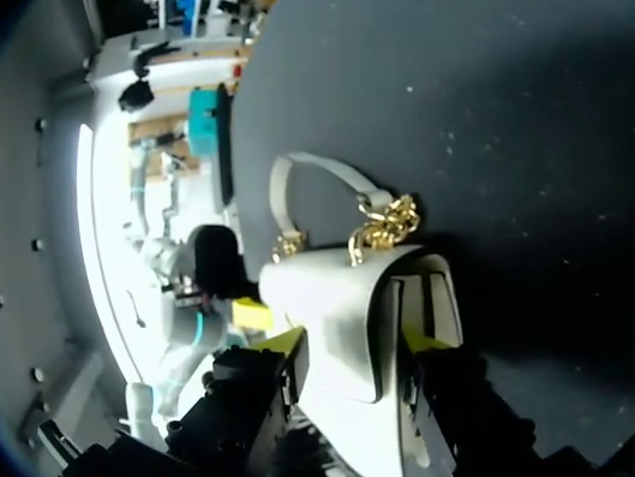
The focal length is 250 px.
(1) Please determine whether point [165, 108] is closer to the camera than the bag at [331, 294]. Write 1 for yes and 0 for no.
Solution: 0
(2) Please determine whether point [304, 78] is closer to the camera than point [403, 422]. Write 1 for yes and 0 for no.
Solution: 0
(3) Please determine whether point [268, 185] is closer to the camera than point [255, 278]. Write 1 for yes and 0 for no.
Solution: 1
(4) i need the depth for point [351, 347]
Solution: roughly 4.0 inches
